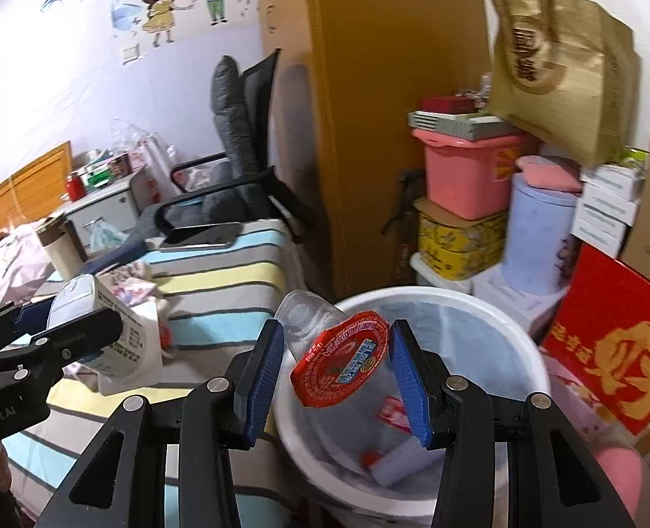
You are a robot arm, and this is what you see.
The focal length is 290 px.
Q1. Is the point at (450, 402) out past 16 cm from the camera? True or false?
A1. False

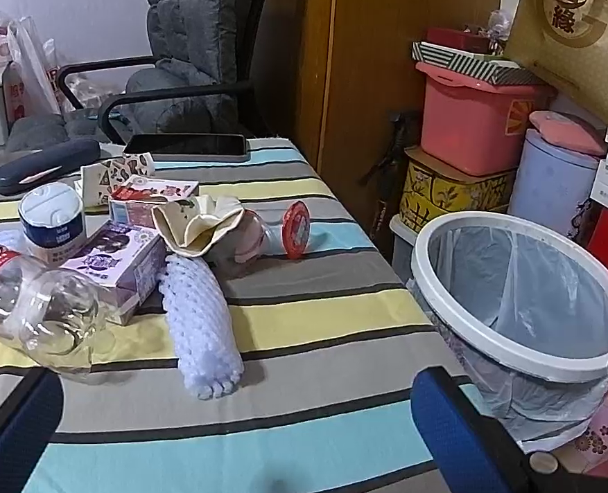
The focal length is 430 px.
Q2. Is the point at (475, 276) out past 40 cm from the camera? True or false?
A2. True

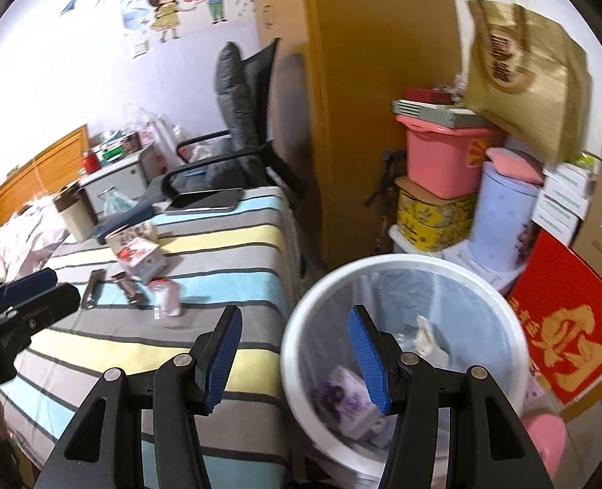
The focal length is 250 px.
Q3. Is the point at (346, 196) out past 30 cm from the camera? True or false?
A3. True

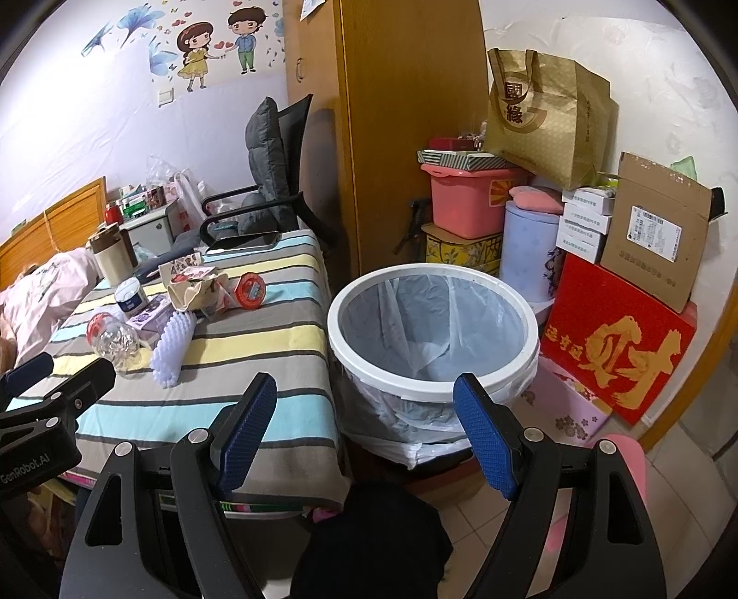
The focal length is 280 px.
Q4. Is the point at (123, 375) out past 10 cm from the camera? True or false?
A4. True

